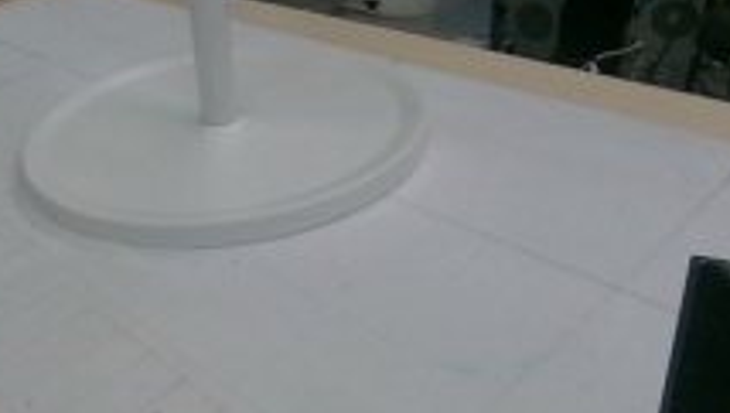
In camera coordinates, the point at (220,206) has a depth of 30.5 centimetres.
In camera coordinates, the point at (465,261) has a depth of 28.8 centimetres.
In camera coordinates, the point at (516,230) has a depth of 30.6 centimetres.
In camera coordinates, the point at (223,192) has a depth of 31.6 centimetres.
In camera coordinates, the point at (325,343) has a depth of 24.9 centimetres.
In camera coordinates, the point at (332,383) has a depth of 23.2 centimetres.
